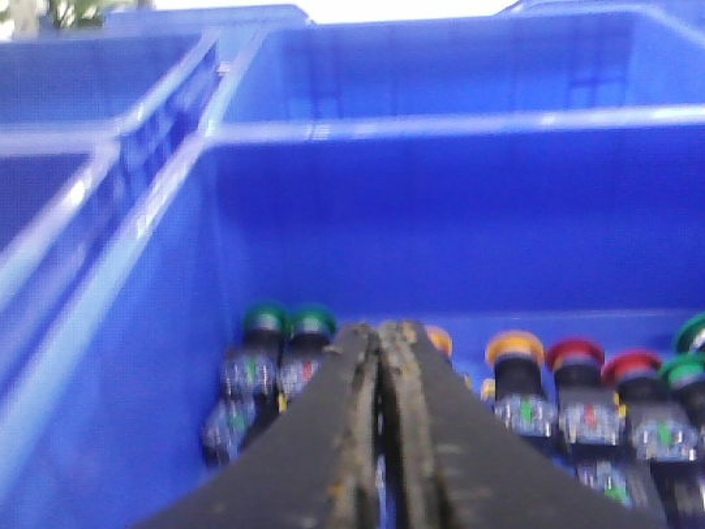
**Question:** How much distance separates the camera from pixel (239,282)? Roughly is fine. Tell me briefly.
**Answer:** Around 46 centimeters.

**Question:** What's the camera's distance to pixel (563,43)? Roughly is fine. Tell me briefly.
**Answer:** Roughly 68 centimeters from the viewpoint.

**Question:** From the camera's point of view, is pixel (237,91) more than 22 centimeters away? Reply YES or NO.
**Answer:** YES

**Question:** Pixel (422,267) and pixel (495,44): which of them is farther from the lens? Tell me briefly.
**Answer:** Pixel (495,44), by depth.

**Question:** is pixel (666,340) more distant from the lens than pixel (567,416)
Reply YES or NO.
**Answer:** YES

